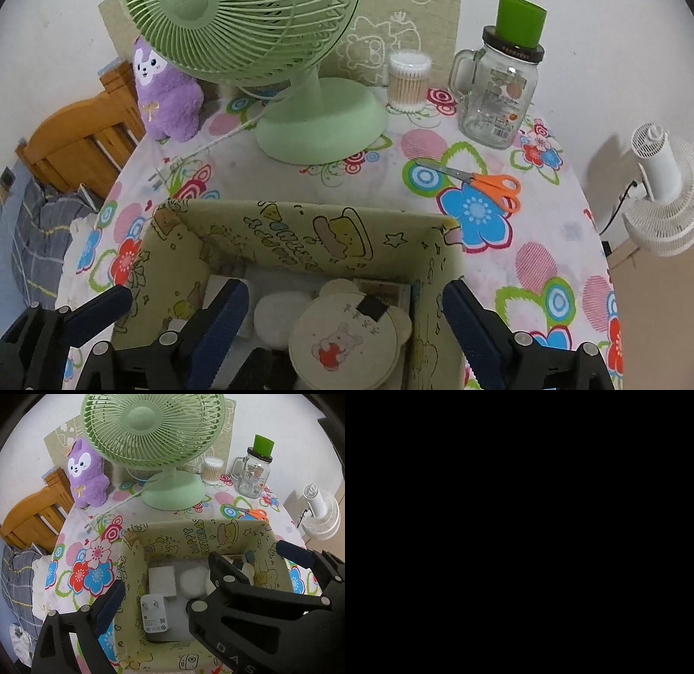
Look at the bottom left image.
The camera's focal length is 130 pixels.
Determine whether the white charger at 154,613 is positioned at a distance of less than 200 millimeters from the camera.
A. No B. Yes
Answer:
B
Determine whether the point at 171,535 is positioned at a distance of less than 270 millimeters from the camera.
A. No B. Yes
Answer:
B
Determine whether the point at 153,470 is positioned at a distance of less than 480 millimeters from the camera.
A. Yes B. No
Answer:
A
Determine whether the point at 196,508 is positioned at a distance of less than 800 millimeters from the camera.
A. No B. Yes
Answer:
B
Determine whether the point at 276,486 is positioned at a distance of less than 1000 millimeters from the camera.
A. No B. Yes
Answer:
B
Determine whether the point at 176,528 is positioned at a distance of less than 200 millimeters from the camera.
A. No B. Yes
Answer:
B
